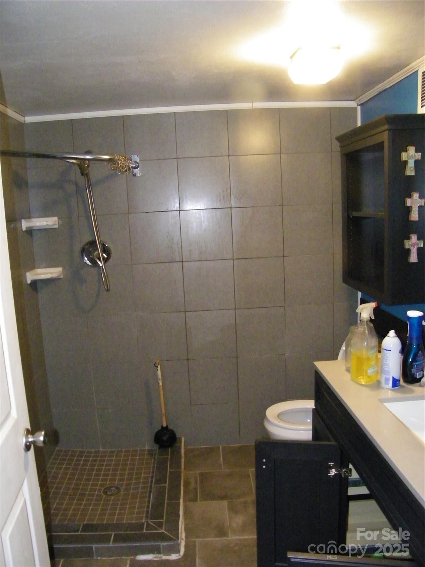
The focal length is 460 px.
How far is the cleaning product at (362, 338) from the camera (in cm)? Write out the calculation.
Opposite edges: (364, 303), (364, 385)
True span: about 28.2 cm
Span in the image = 385 - 303 = 82 px
Depth = focal length * true span / span in the image = 460 * 28.2 / 82 = 158.2 cm
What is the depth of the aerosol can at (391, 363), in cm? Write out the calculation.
Opposite edges: (392, 330), (390, 389)
True span: about 19.9 cm
Span in the image = sqrt((392 - 390)^2 + (389 - 330)^2) = 59 px
Depth = focal length * true span / span in the image = 460 * 19.9 / 59 = 155.2 cm
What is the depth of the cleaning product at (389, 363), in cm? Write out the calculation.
Opposite edges: (392, 330), (390, 389)
True span: about 19.9 cm
Span in the image = sqrt((392 - 390)^2 + (389 - 330)^2) = 59 px
Depth = focal length * true span / span in the image = 460 * 19.9 / 59 = 155.2 cm
